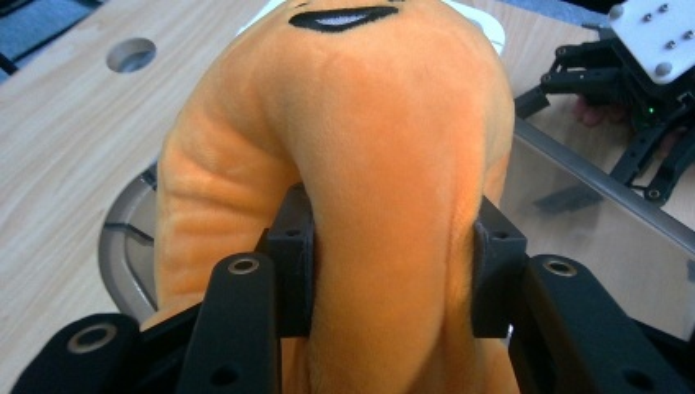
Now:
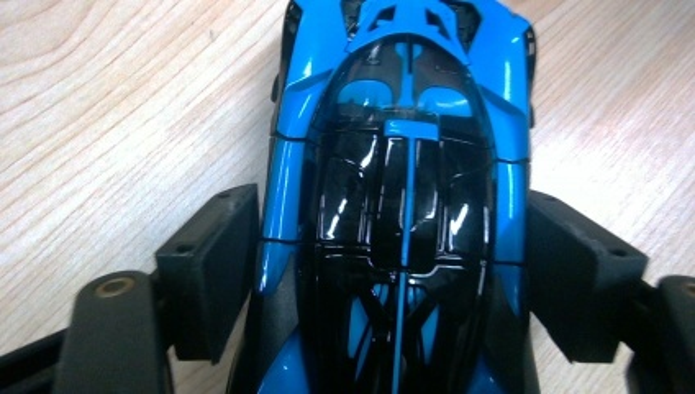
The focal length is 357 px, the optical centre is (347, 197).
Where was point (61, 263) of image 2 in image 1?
out of view
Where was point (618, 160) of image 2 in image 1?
out of view
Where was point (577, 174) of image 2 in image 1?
out of view
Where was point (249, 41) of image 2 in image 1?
out of view
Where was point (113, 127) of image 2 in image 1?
out of view
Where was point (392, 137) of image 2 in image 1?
out of view
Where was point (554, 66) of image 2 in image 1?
out of view
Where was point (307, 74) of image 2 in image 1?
out of view
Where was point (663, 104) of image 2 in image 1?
out of view
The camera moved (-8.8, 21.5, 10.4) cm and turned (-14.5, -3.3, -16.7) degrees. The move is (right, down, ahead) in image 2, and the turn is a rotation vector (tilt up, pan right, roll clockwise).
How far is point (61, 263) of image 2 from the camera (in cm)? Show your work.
Match in image 1: out of view, so can't triangulate
Estimated depth ≈ 10.4 cm
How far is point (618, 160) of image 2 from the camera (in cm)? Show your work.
Match in image 1: out of view, so can't triangulate
Estimated depth ≈ 11.3 cm
